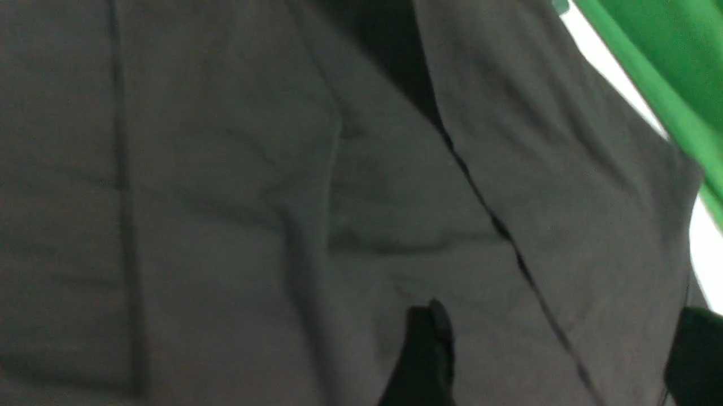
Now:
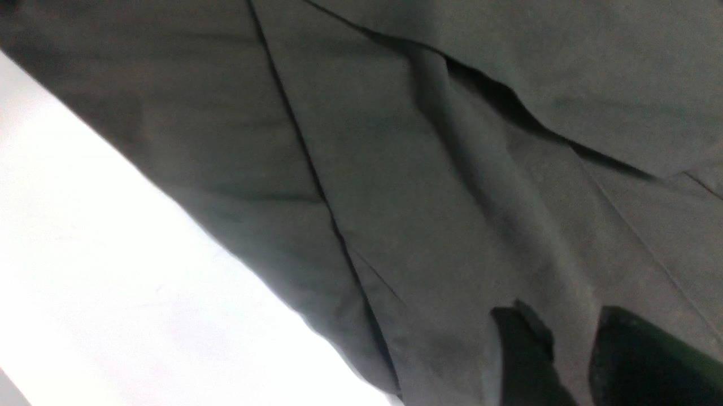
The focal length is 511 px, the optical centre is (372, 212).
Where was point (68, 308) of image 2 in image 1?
out of view
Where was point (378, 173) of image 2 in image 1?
[222, 365]
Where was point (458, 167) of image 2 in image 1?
[319, 368]
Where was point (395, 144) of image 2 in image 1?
[251, 330]
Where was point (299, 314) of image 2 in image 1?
out of view
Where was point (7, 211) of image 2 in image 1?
out of view
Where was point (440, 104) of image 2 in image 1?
[312, 292]
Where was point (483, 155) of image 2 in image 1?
[348, 358]
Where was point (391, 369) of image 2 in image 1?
out of view
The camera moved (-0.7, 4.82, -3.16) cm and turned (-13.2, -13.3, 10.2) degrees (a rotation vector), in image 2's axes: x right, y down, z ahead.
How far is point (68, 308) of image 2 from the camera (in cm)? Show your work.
In image 1: out of view, so can't triangulate
Depth ≈ 31.1 cm
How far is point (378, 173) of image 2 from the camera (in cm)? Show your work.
In image 1: (222, 365)
Lens distortion: small
With the camera's turn undone = (222, 365) rotated by (13.2, 13.3, -10.2) degrees = (365, 252)
Shift in y = 252 − 173 = 79 px
Pixels from centre = 252 − 212 = 40 px
Depth = (focal length × move down − pixels from centre × move ahead) / shift = (511 × 4.82 − 40 × (-3.16)) / 79 = (2463.02 − (-126.4)) / 79 = 2589.42 / 79 = 32.8 cm
